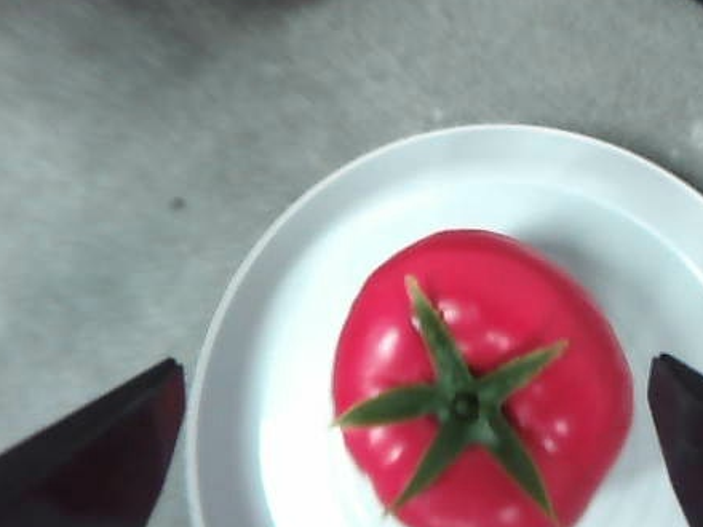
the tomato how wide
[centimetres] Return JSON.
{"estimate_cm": 7.2}

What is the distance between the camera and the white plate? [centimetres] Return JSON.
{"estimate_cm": 22.9}

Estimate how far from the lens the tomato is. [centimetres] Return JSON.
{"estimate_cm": 15.9}

